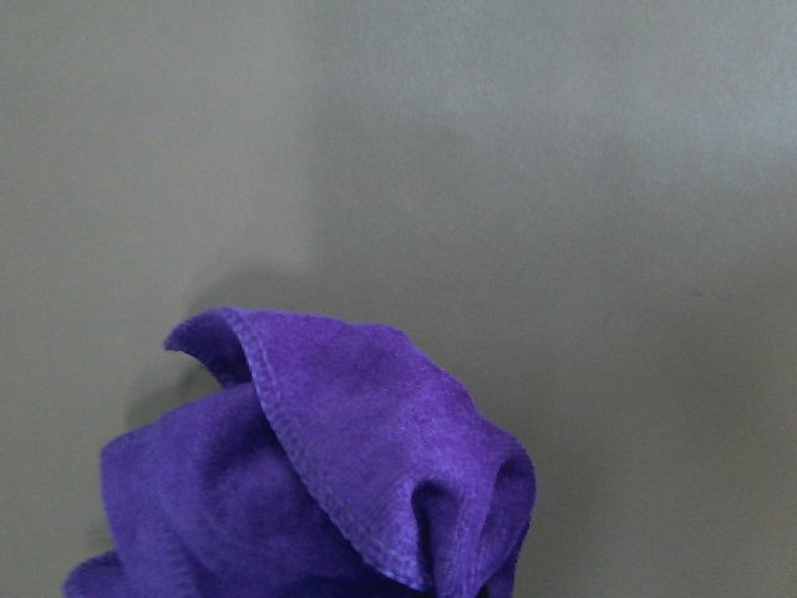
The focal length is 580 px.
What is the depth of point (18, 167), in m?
0.209
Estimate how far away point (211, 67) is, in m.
0.208
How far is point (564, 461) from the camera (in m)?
0.205
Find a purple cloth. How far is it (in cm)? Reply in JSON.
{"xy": [344, 472], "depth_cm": 14.9}
